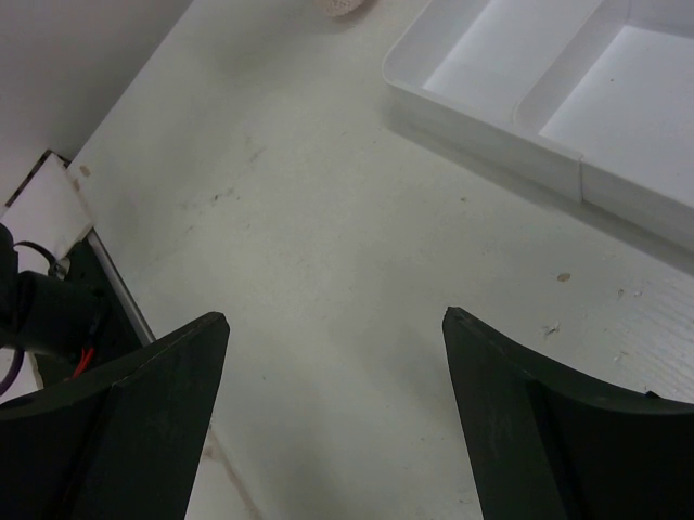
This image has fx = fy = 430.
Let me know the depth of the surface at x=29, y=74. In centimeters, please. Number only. 49.8
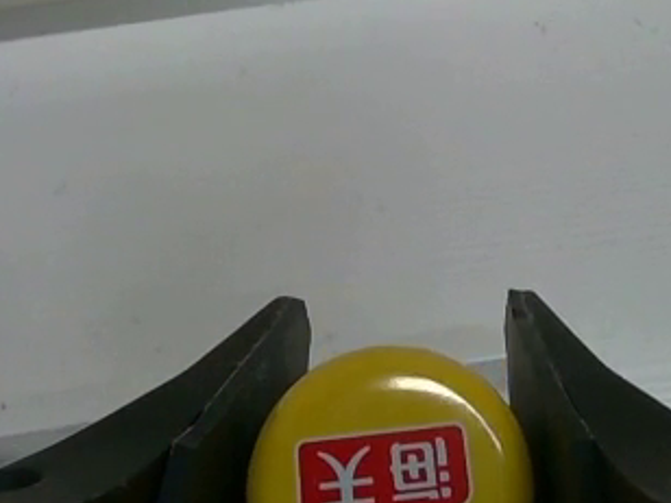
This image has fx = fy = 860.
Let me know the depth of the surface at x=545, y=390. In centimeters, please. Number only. 9.8
